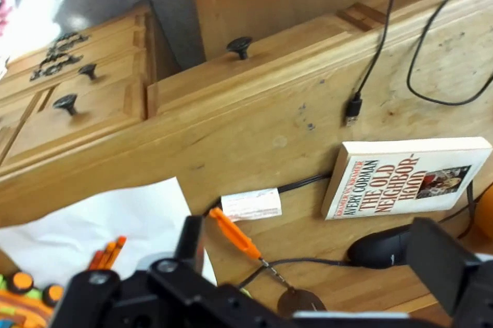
If this photo were mirrored horizontally, would the black mouse appear to the left or right of the orange toy vehicle? Format: JSON

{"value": "left"}

If the white book's image x-coordinate (increasing rightward) were mistakenly reported using the orange toy vehicle's, would the value be too small or too large? Format: JSON

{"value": "too small"}

To tow the white book further from the centre of the photo, which side of it should the rope be tied to, left or right? Format: JSON

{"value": "right"}

